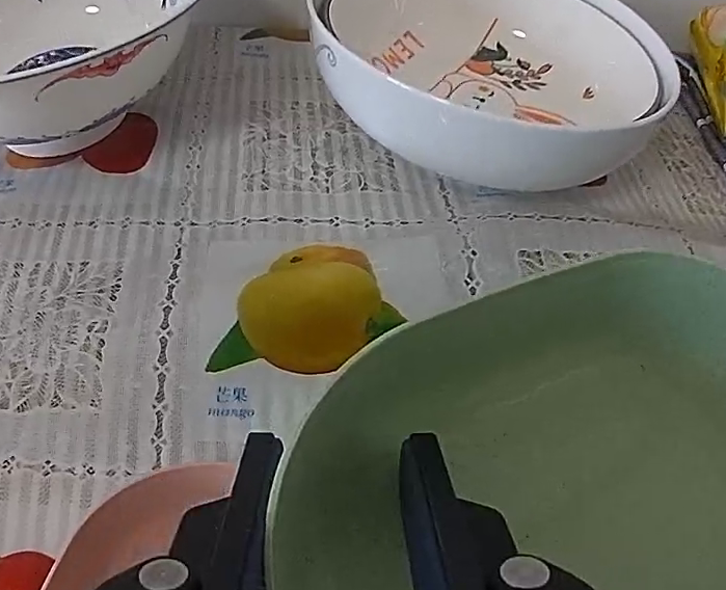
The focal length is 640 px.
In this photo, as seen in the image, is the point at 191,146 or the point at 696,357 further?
the point at 191,146

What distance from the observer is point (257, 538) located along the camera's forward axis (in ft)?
0.293

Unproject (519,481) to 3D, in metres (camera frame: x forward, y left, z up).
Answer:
(0.134, -0.035, -0.041)

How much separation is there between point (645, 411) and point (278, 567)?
9.6 cm

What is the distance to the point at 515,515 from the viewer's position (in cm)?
13.1

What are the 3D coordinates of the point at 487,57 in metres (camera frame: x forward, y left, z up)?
(0.369, -0.077, 0.145)

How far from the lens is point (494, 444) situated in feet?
0.449

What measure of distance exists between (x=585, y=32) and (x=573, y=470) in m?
0.299

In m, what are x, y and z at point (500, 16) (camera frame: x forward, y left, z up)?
(0.367, -0.087, 0.174)

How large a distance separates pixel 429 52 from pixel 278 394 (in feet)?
0.768

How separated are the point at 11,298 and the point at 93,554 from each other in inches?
4.99

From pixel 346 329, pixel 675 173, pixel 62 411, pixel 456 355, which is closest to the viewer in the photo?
pixel 456 355

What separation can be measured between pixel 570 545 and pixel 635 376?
0.045 metres

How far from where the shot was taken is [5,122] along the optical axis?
0.234 metres

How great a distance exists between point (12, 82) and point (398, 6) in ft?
0.749

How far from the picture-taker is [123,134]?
31.4cm

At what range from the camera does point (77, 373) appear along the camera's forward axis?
0.737 feet

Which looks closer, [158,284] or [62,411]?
[62,411]

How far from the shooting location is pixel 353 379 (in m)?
0.119

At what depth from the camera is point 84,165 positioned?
0.965ft

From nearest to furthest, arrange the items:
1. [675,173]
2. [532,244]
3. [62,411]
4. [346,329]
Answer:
[62,411] < [346,329] < [532,244] < [675,173]

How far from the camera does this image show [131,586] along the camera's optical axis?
74mm

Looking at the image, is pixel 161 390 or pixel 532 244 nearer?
pixel 161 390
